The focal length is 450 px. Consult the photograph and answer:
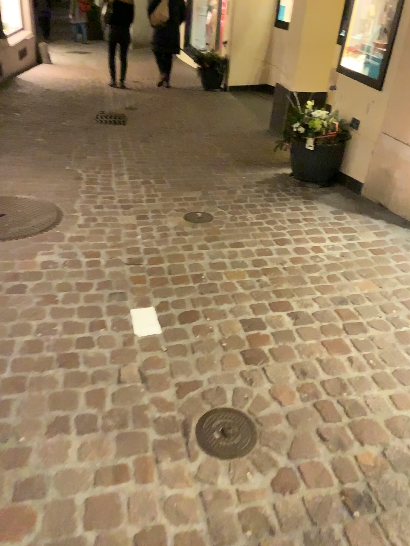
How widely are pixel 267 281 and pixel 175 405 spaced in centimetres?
96

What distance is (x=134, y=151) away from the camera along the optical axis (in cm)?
445

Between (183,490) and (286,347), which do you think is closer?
(183,490)

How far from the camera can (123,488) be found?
1322mm

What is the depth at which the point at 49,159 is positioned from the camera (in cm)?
403

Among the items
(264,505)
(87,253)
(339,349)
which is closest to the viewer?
(264,505)

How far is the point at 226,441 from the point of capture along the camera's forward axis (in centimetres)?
149

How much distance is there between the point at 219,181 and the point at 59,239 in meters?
1.58

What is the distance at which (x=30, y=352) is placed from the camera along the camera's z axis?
1807mm

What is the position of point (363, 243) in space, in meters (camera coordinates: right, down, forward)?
(0.99, -0.15, 2.81)

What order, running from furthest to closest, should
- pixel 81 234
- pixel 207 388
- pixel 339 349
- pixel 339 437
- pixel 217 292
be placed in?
pixel 81 234 > pixel 217 292 > pixel 339 349 > pixel 207 388 > pixel 339 437

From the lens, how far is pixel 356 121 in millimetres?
3492

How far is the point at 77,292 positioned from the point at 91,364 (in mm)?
545

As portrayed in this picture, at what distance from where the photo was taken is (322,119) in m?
3.59

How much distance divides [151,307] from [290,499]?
1082 mm

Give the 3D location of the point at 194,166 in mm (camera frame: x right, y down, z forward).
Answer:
(-90, -923, 4137)

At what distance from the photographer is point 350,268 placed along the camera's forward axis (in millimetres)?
2512

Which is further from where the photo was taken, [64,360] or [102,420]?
[64,360]

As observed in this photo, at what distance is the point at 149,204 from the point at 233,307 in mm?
1408

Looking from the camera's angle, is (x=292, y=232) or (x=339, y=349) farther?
(x=292, y=232)

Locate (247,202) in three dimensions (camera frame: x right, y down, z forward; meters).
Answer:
(0.33, -0.48, 3.38)

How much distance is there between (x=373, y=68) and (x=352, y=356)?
2374 millimetres

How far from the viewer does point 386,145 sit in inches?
128
